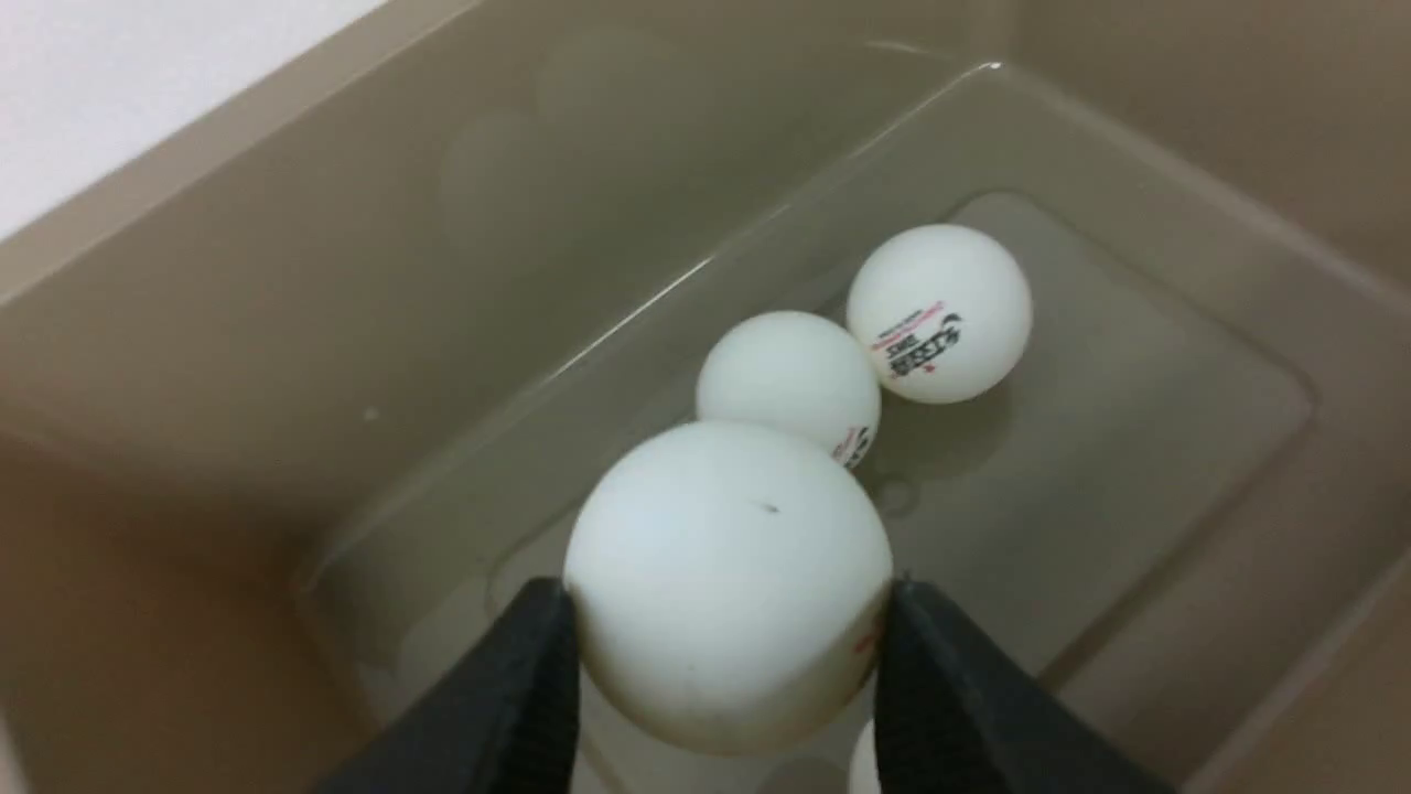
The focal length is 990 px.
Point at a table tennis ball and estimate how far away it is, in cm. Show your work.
Location: (728, 566)
Edges: (689, 749), (759, 426)
Size in pixels = sqrt((759 - 689)**2 + (749 - 426)**2) = 330 px
Real size ~ 3.9 cm
Distance from the camera = focal length * real size / size in pixels = 990 * 3.9 / 330 = 11.7 cm
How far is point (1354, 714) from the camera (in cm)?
19.9
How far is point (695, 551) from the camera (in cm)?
11.0
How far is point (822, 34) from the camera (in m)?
0.249
